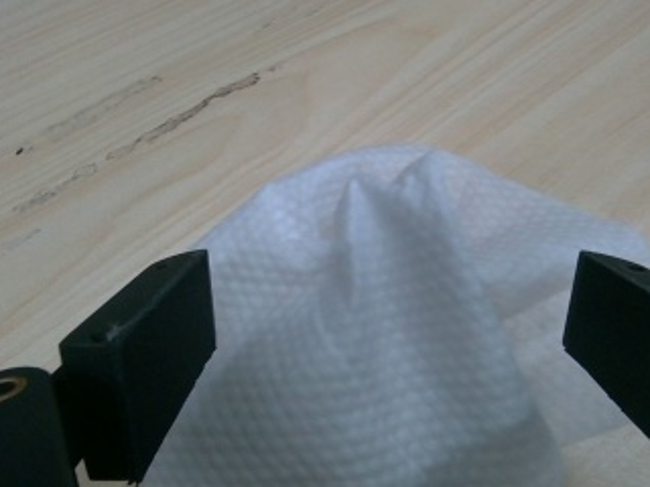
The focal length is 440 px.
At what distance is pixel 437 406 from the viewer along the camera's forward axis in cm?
9.8

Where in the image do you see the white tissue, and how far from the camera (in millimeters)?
(399, 305), 100 millimeters

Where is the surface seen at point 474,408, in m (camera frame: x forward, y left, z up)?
(0.095, -0.033, -0.036)

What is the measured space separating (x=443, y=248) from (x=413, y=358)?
26mm

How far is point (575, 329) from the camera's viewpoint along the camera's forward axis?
8.7 centimetres

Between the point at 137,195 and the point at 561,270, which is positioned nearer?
the point at 561,270

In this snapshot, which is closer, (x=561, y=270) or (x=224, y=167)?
(x=561, y=270)

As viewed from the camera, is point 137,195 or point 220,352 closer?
point 220,352

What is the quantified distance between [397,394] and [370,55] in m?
0.126

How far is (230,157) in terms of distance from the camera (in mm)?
151

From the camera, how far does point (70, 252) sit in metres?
0.140

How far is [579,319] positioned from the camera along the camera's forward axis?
3.38 inches

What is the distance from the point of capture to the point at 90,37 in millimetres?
184

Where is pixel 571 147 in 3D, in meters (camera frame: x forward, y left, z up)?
(0.141, -0.082, 0.032)

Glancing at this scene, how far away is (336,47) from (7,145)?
0.124 meters

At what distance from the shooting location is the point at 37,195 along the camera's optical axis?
15.1 cm

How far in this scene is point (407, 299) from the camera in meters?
0.100
